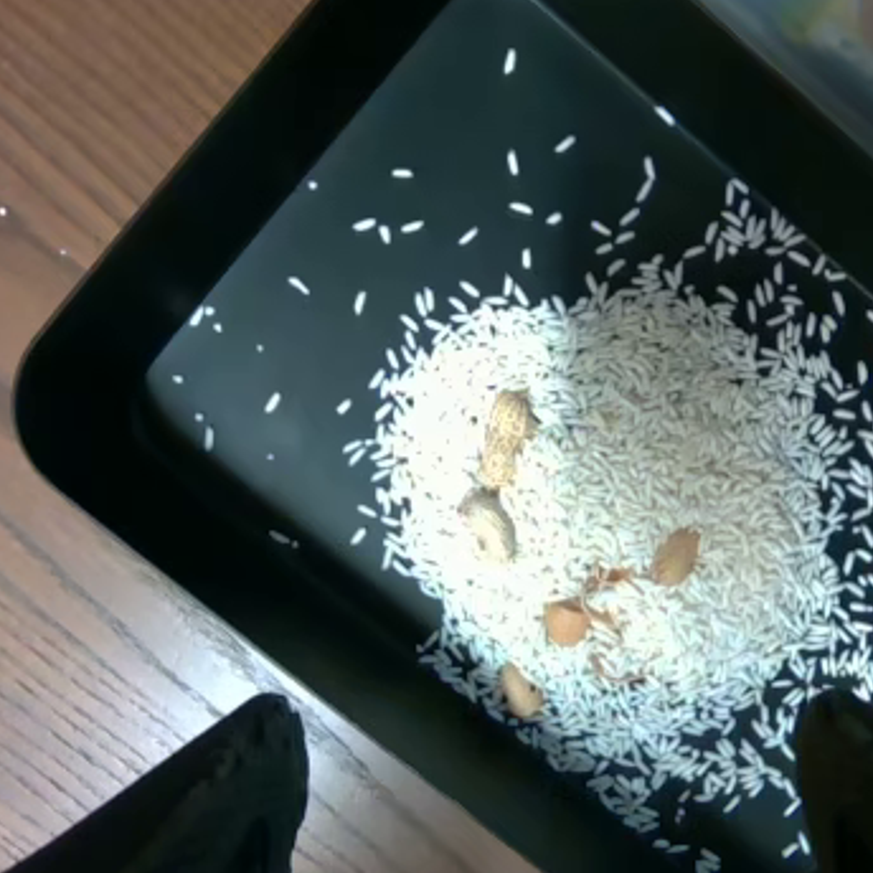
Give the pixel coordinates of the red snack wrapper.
I can't find the red snack wrapper in this picture.
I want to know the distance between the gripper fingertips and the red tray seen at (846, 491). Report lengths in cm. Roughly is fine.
I can't tell, because I don't see any red tray.
